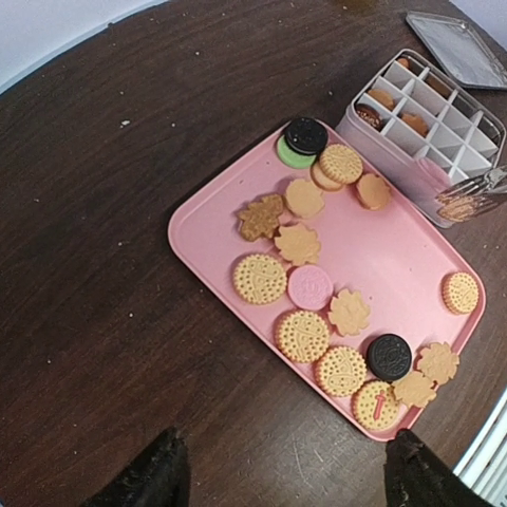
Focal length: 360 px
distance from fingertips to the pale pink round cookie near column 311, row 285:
24.1 centimeters
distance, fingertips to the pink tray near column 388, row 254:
29.8 centimeters
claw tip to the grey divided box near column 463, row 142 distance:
40.5 centimeters
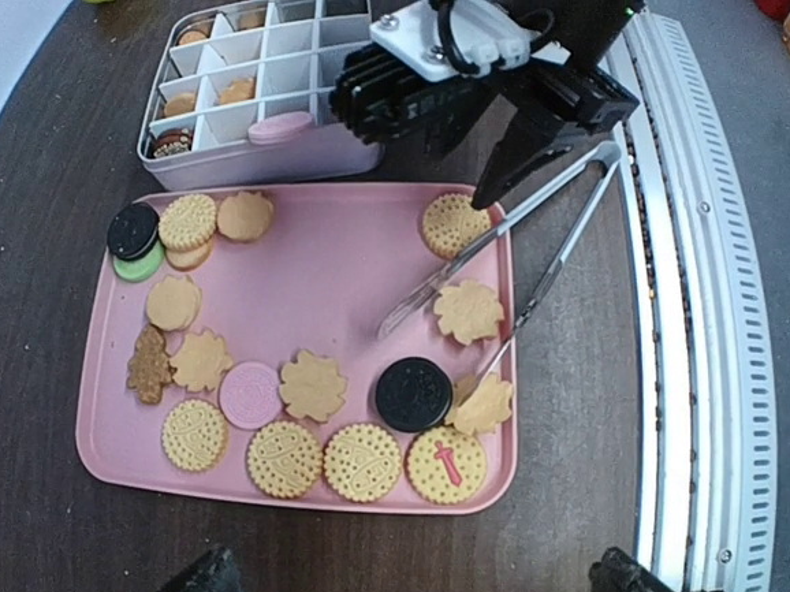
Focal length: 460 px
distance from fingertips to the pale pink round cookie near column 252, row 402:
21.3 centimeters
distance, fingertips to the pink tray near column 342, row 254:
24.9 centimeters
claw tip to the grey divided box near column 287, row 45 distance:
39.1 centimeters
